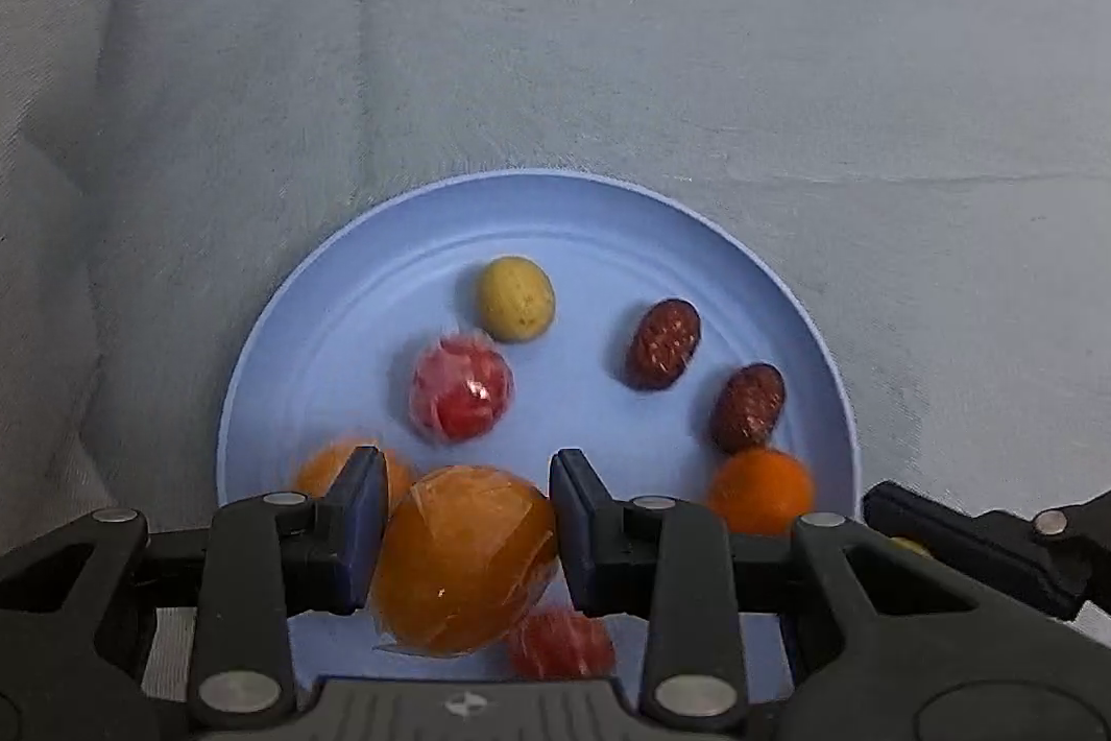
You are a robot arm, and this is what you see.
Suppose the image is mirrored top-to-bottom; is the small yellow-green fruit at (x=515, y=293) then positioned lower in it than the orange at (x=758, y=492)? yes
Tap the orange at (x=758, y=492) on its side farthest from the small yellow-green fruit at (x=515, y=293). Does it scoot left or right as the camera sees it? left
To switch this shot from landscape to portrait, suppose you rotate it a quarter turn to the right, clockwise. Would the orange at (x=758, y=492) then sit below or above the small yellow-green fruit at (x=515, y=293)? below
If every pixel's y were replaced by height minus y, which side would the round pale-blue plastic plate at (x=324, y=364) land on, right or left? left
